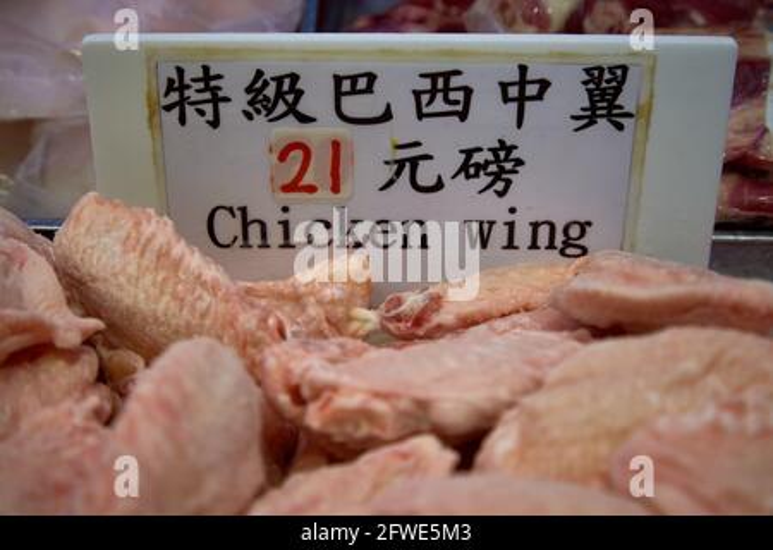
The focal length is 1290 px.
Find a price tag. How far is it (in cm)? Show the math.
Position in the image: (414, 143)
Endpoints: (95, 138), (718, 153)
Size in pixels = √((718 - 95)² + (153 - 138)²) = 623 px
Actual size ≈ 22.0 cm
Depth = focal length × actual size / size in pixels = 1290 × 22.0 / 623 = 45.6 cm
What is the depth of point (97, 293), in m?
0.41
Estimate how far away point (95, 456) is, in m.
0.33
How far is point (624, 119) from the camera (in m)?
0.45
